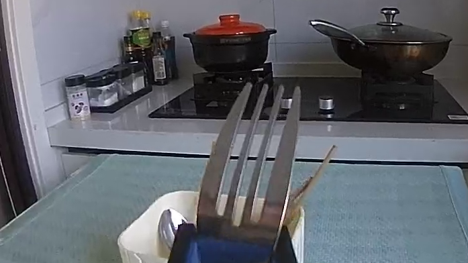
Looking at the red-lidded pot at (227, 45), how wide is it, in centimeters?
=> 20.4 cm
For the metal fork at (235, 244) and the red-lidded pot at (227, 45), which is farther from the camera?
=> The red-lidded pot
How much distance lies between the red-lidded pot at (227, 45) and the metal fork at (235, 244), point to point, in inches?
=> 37.4 in
